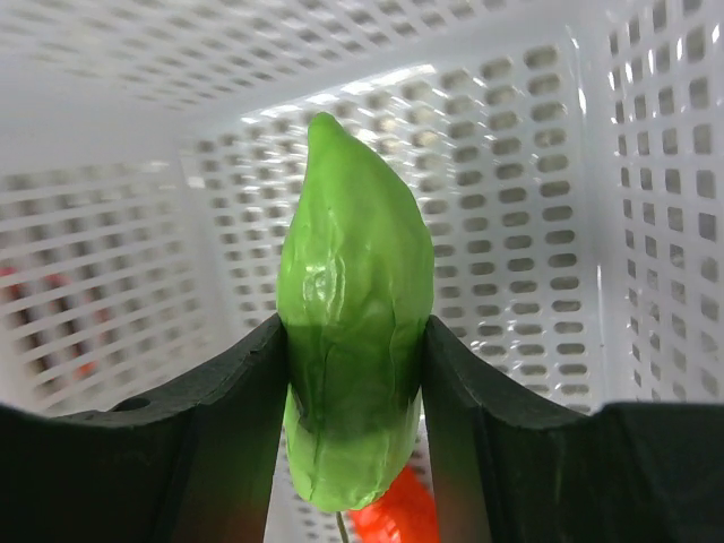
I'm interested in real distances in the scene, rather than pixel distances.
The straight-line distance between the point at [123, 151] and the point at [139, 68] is 1.9 in.
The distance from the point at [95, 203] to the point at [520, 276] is 7.4 in.
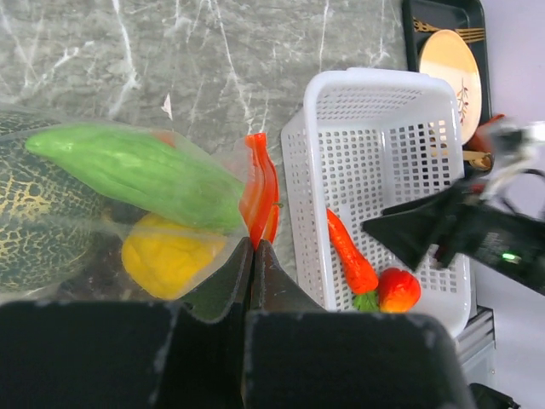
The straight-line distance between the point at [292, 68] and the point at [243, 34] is 3.0 in.
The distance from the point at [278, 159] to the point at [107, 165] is 9.4 in.
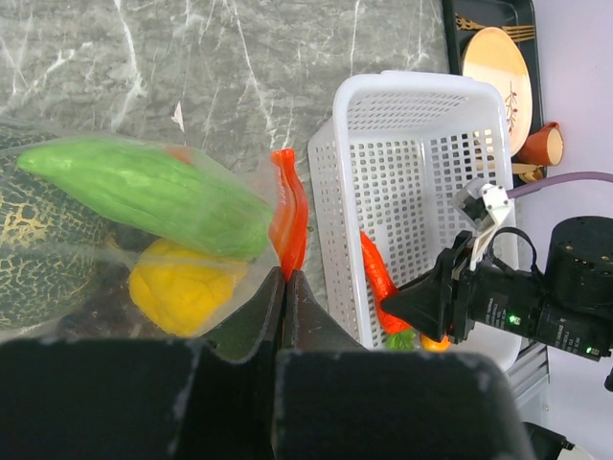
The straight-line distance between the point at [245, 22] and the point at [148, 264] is 10.7 in.
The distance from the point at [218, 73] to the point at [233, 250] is 8.4 in.
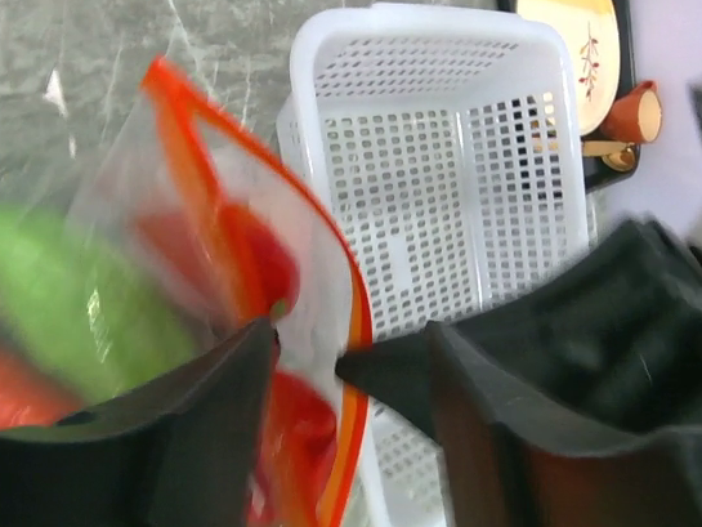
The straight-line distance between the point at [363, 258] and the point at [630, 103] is 16.4 in.
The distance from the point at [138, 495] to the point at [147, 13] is 13.0 in.
